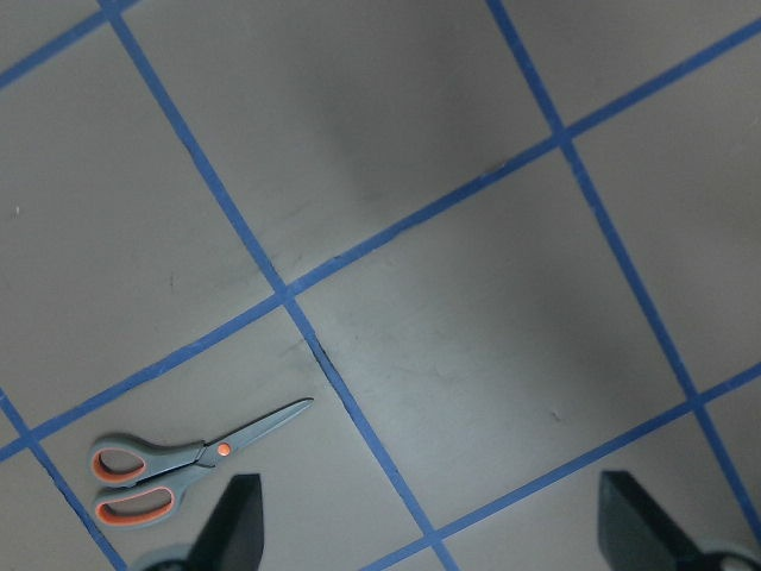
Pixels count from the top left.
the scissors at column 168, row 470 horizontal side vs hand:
left
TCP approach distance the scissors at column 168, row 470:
28 centimeters
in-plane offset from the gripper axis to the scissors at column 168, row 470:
left: 19 centimeters and down: 12 centimeters
